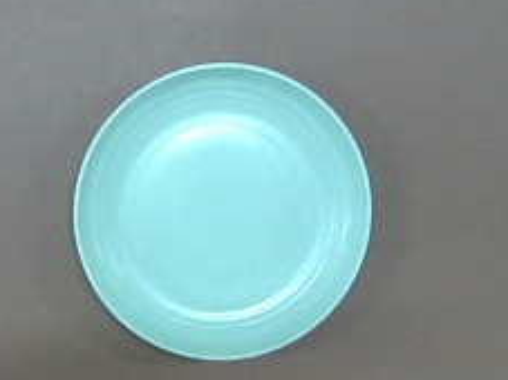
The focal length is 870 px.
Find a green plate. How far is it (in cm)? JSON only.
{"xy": [222, 242], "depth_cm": 59.5}
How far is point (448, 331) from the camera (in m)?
0.61
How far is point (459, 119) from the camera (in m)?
0.60
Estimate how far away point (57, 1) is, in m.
0.58
